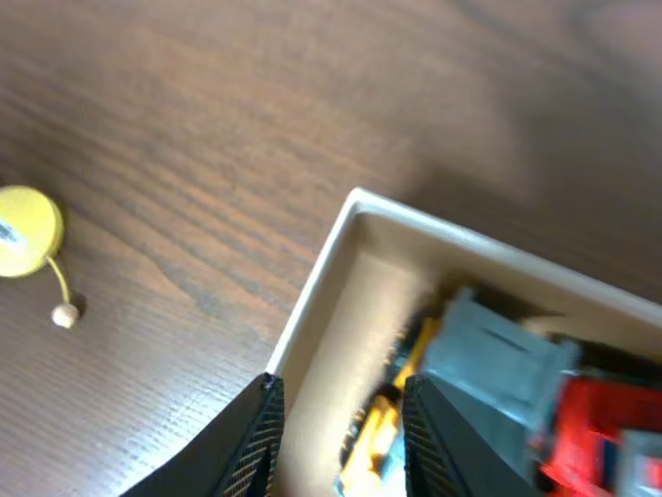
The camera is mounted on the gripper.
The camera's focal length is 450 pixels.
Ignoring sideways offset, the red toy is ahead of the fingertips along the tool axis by 6.4 cm.
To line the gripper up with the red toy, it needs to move 10.7 cm right.
